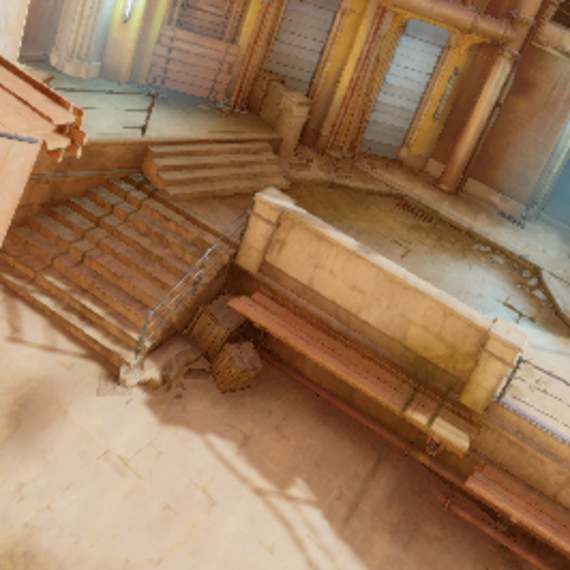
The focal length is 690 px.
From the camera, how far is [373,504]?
12.5m

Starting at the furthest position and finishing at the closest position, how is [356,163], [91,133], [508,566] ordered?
[356,163] → [91,133] → [508,566]

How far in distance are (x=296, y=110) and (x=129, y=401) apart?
23.8 feet

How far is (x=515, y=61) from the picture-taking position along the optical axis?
1593cm

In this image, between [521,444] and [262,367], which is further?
[262,367]

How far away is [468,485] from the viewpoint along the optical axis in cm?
1164

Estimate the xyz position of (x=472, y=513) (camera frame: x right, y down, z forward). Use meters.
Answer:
(3.29, 3.80, 12.35)

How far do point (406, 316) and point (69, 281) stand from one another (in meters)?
5.90

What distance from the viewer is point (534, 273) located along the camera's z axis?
1576 centimetres

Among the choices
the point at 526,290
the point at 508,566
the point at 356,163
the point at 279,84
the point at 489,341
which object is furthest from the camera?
the point at 356,163

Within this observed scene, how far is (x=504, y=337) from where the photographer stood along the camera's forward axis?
36.5 ft

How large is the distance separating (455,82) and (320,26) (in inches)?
153

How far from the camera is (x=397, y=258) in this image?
14.6 meters

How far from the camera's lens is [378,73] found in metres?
16.6

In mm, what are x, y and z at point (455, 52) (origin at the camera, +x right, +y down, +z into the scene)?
(4324, -5925, 16440)

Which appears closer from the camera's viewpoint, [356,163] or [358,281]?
[358,281]

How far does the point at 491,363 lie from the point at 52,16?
1190cm

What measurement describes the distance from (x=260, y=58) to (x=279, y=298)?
20.9ft

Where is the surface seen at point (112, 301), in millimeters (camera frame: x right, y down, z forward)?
(-2820, 135, 12957)

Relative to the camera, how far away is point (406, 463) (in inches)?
505

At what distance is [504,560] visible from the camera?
12.3 meters

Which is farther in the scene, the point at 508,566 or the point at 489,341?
the point at 508,566

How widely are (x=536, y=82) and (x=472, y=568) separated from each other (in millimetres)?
10854
